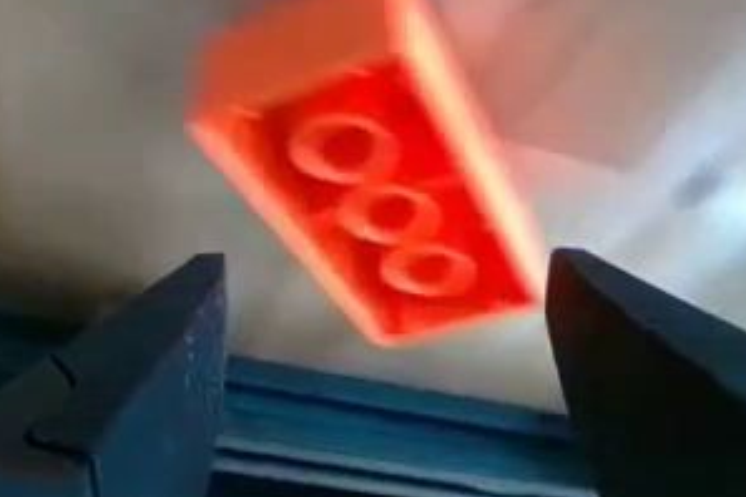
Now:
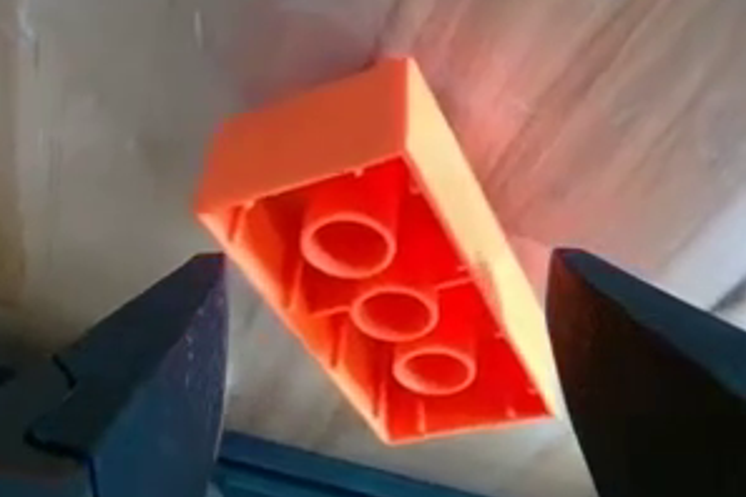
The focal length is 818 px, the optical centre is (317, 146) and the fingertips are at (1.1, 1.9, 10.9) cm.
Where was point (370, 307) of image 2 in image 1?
[363, 210]
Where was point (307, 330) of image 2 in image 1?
[300, 239]
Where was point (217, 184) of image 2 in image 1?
[204, 98]
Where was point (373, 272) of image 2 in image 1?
[365, 174]
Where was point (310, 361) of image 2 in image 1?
[302, 271]
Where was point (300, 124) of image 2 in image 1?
[291, 30]
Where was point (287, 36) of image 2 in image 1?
out of view
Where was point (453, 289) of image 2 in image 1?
[444, 187]
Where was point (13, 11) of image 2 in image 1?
out of view
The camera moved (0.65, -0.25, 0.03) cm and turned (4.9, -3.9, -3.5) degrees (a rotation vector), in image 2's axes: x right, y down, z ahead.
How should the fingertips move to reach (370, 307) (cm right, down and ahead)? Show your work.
Match in image 1: (363, 210)
Lens distortion: small
Without the rotation = (363, 210) rotated by (-4.9, 3.9, 3.5) degrees = (414, 286)
Disparity in x = 414 − 370 = 44 px
Pixels from centre = 414 − 317 = 97 px
Depth = (focal length × move right − pixels from centre × move ahead) ÷ disparity = (818 × 0.65 − 97 × 0.03) ÷ 44 = (531.7 − 2.91) ÷ 44 = 528.79 ÷ 44 = 12.0 cm
Right of the camera = (x − centre x) × depth ÷ focal length = (370 − 317) × 12.0 ÷ 818 = 0.8 cm
Down from the camera = (y − centre y) × depth ÷ focal length = (307 − 146) × 12.0 ÷ 818 = 2.4 cm
From the fingertips = (right, down, depth) − fingertips = (0.8, 2.4, 12.0) − (1.1, 1.9, 10.9) = (-0.3, 0.5, 1.1) cm
Would the fingertips close on that exact spot? maybe
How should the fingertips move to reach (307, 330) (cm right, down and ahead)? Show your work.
Match in image 1: (300, 239)
Lens distortion: small
Without the rotation = (300, 239) rotated by (-4.9, 3.9, 3.5) degrees = (348, 311)
Disparity in x = 348 − 307 = 41 px
Pixels from centre = 348 − 317 = 31 px
Depth = (focal length × move right − pixels from centre × move ahead) ÷ disparity = (818 × 0.65 − 31 × 0.03) ÷ 41 = (531.7 − 0.93) ÷ 41 = 530.77 ÷ 41 = 12.9 cm
Right of the camera = (x − centre x) × depth ÷ focal length = (307 − 317) × 12.9 ÷ 818 = -0.2 cm
Down from the camera = (y − centre y) × depth ÷ focal length = (330 − 146) × 12.9 ÷ 818 = 2.9 cm
From the fingertips = (right, down, depth) − fingertips = (-0.2, 2.9, 12.9) − (1.1, 1.9, 10.9) = (-1.3, 1.0, 2.0) cm
Would the fingertips close on that exact spot? no
